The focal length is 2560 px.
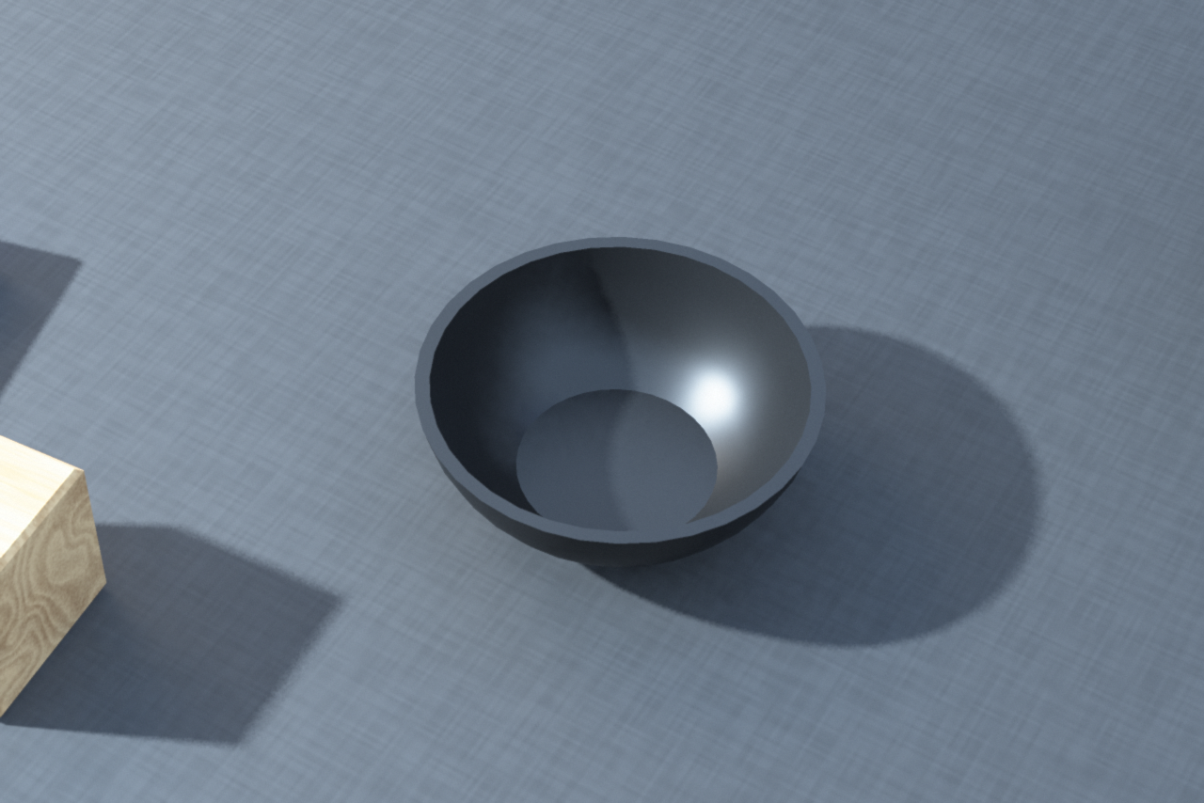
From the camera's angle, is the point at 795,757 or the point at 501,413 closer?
the point at 795,757

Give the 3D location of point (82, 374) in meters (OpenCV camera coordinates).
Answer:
(-0.113, -0.006, 0.556)

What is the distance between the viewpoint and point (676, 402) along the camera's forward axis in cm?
54.8

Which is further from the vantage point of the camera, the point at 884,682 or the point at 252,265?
the point at 252,265

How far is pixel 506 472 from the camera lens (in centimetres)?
53.3

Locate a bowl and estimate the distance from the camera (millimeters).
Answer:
(619, 399), 549 millimeters

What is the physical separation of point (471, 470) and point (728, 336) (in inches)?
2.52

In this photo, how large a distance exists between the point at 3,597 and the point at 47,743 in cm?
3.3

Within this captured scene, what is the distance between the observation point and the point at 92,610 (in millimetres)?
514

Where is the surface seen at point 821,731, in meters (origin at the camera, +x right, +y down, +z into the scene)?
(0.043, 0.064, 0.498)

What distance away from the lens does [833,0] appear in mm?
645

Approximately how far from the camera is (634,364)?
552 millimetres

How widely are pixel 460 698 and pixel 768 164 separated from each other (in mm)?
168

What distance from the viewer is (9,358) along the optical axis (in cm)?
55.8

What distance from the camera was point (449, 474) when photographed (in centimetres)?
50.3

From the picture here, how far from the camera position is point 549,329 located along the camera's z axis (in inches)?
21.57

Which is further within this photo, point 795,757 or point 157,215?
point 157,215
